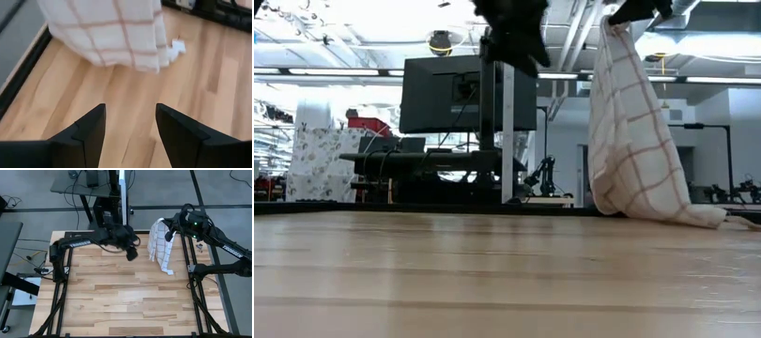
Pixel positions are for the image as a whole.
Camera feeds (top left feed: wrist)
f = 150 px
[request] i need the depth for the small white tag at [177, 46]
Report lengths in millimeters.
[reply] 390 mm
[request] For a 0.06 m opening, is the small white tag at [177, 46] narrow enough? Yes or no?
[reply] Yes
